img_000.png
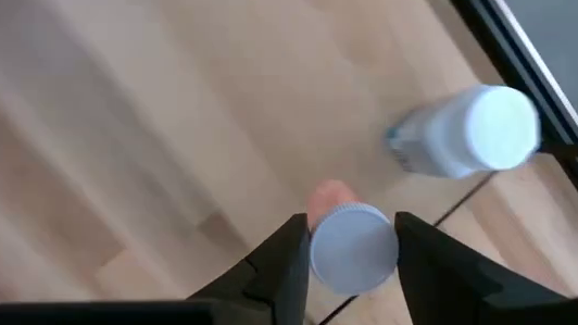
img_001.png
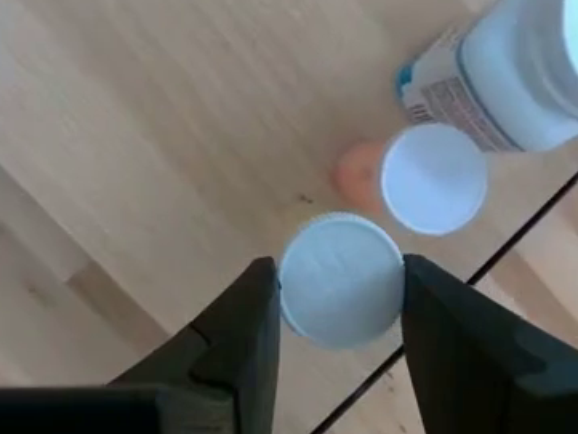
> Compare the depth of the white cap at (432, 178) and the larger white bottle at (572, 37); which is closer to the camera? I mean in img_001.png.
larger white bottle
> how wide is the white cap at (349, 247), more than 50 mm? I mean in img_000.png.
Nope
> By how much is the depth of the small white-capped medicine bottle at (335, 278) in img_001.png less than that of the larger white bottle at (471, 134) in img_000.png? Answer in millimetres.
58
